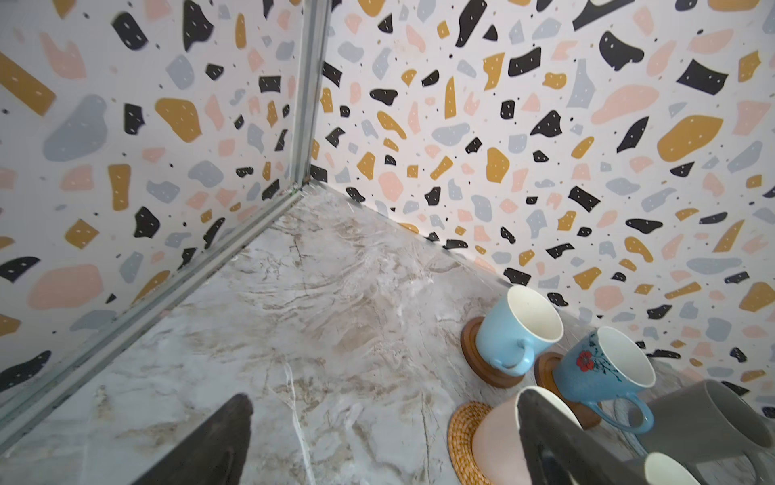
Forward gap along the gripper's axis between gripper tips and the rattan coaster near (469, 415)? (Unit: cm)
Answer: 16.5
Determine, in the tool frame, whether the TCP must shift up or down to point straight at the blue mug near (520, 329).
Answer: down
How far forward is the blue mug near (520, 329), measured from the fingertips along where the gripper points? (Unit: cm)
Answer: 20.1
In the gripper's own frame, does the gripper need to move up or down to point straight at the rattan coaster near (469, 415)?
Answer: down
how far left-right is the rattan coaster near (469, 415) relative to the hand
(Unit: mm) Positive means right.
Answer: 113
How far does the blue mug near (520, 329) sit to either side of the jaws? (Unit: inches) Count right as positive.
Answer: 6.8
